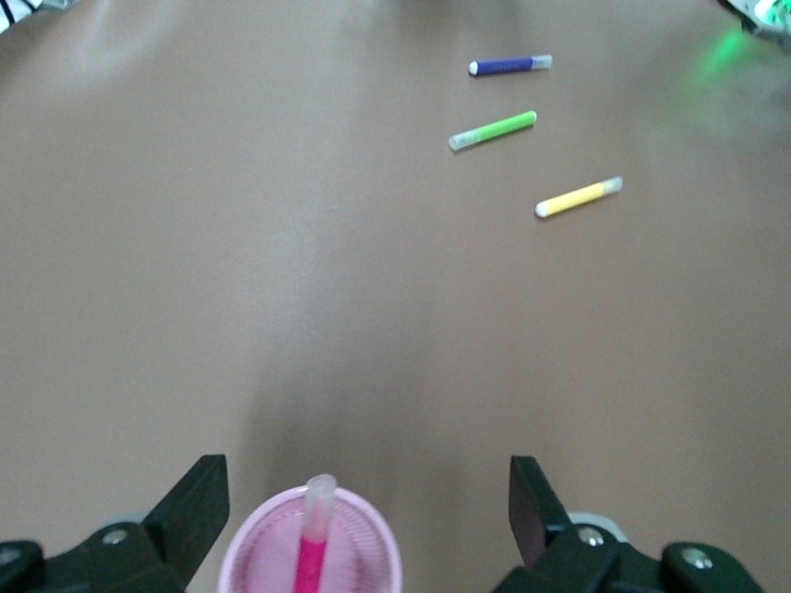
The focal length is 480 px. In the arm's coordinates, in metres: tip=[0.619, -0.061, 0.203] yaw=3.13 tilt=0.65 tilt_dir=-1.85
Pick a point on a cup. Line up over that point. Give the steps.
Cup: at (372, 557)
Going straight down, the gripper lands at: (331, 533)
Error right in the image ≈ 0.023 m
Error up in the image ≈ -0.017 m
Image right, in the arm's axes = (cos(yaw), sin(yaw)) = (cos(3.13), sin(3.13)) = (-1.000, 0.012)
Image up, in the arm's axes = (-sin(yaw), cos(yaw)) = (-0.012, -1.000)
Move = error right · image right + error up · image up = 0.023 · (-1.000, 0.012) + (-0.017) · (-0.012, -1.000) = (-0.023, 0.017) m
Goal = tip + move = (0.619, -0.061) + (-0.023, 0.017) = (0.596, -0.044) m
Length of the move = √((-0.023)² + 0.017²) = 0.029 m
Already lined up (within 0.02 m)? 0.029 ≥ 0.02, so no
